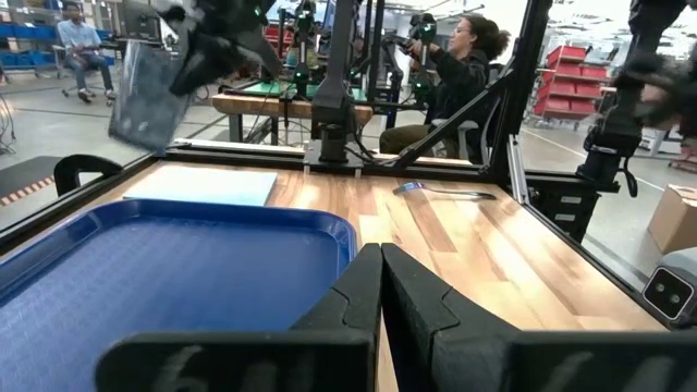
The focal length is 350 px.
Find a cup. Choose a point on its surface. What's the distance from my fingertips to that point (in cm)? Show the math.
Where the fingertips would meet: pixel (383, 260), depth ≈ 11.0 cm
Cup: pixel (147, 93), depth ≈ 40.2 cm
Ahead = object depth − fingertip depth = 40.2 − 11.0 = 29.2 cm
Right of the fingertips ≈ -24.4 cm
Down from the fingertips ≈ -14.0 cm
Total distance = √(ahead² + right² + down²) = √(29.2² + (-24.4)² + (-14.0)²) = 40.5 cm
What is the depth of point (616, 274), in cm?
45.9
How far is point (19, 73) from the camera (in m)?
4.54
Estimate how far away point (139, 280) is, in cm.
37.2
